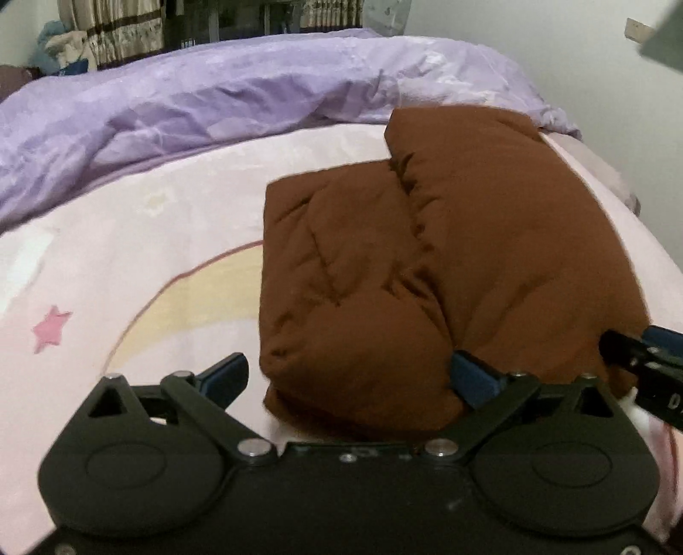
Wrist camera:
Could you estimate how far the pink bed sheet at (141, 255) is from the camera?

The camera is separated from the pink bed sheet at (141, 255) by 9.9 in.

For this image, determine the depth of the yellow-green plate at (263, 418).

I can't tell, because I don't see any yellow-green plate.

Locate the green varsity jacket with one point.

There isn't a green varsity jacket in this view.

